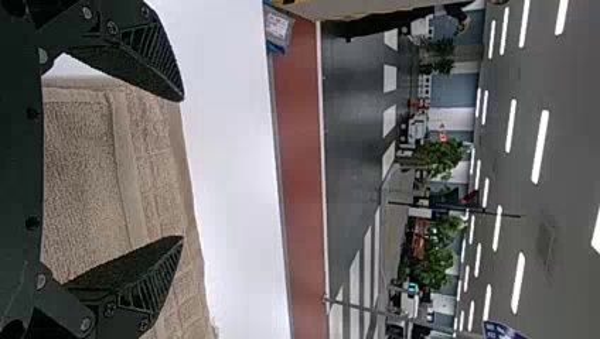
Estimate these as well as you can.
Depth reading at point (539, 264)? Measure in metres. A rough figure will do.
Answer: 4.9 meters.
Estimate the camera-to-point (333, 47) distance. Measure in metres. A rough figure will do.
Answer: 3.2 meters.
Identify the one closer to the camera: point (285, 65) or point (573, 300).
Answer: Point (285, 65).
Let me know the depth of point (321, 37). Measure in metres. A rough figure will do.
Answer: 2.9 meters.
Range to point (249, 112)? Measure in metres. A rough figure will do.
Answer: 0.4 meters.
